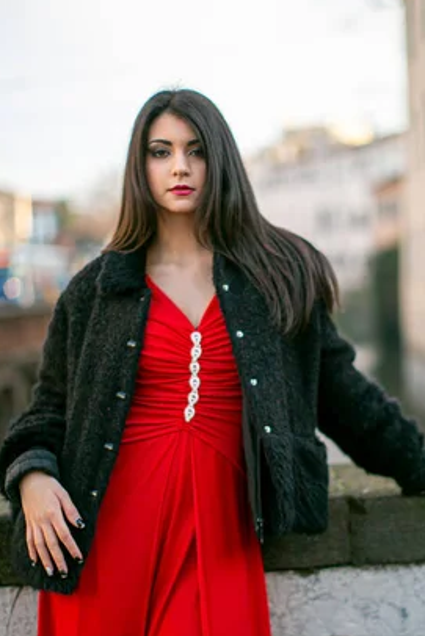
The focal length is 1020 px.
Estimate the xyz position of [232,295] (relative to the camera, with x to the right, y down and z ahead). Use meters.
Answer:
(0.05, -0.06, 2.59)

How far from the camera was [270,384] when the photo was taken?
2.51 metres

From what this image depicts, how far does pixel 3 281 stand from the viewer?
160 feet

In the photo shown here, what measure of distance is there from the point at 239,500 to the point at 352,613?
1.87 feet

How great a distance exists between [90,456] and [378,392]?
79 cm

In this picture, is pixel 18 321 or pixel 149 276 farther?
pixel 18 321

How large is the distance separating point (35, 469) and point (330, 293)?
901mm

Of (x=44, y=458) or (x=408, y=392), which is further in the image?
(x=408, y=392)

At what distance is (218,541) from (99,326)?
2.02ft

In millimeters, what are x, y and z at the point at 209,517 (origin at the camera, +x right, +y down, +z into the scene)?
(-8, 487, 2457)

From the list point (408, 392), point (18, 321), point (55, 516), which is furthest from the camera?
point (408, 392)

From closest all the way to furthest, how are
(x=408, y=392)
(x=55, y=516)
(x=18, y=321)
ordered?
(x=55, y=516), (x=18, y=321), (x=408, y=392)

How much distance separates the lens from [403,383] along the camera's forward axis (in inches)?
1414

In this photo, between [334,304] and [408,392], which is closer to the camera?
[334,304]

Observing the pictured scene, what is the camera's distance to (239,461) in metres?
2.54

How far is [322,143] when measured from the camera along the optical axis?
79862mm

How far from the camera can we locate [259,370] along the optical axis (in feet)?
8.22

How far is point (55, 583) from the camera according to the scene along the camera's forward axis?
2451 mm

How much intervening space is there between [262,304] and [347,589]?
2.82 ft

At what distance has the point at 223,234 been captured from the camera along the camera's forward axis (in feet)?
8.86

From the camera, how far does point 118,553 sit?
246cm

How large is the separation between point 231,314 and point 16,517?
0.75 metres

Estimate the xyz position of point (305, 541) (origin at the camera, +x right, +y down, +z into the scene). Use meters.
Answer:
(0.25, 0.61, 2.76)
